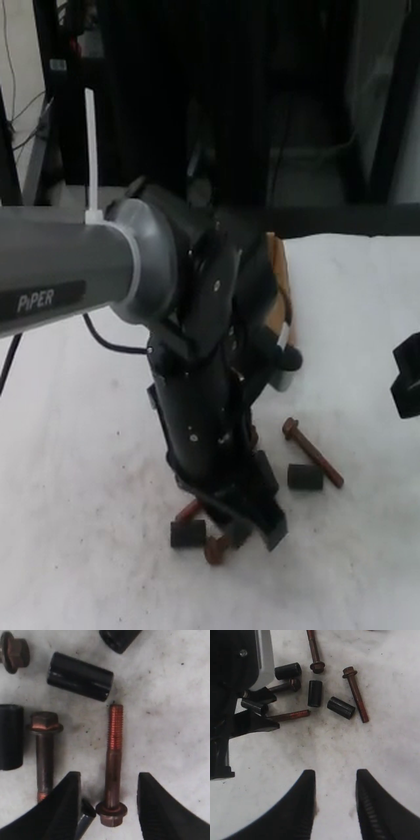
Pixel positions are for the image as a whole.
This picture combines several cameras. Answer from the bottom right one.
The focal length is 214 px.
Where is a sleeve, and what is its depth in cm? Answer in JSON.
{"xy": [341, 707], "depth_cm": 27.6}
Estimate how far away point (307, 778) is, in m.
0.10
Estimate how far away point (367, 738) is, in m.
0.28
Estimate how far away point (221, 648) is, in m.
0.15
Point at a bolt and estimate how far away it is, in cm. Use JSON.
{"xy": [354, 693], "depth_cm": 27.8}
